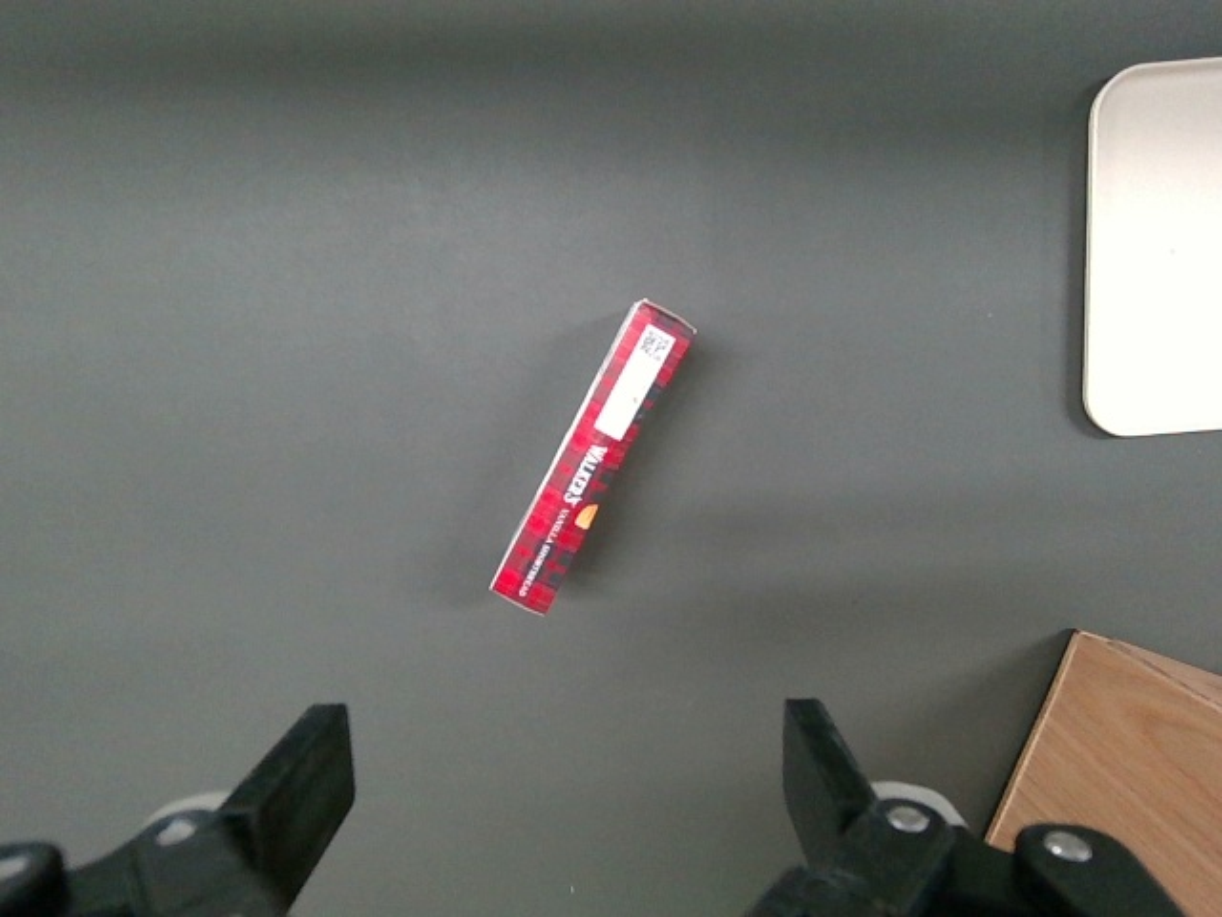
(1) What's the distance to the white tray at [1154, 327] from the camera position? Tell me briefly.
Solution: Looks like 547 millimeters.
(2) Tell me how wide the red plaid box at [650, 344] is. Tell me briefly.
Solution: Around 37 millimeters, I'd say.
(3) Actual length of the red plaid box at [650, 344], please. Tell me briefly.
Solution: Approximately 214 millimeters.
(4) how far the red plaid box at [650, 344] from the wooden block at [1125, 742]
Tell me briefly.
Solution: Estimated: 425 millimeters.
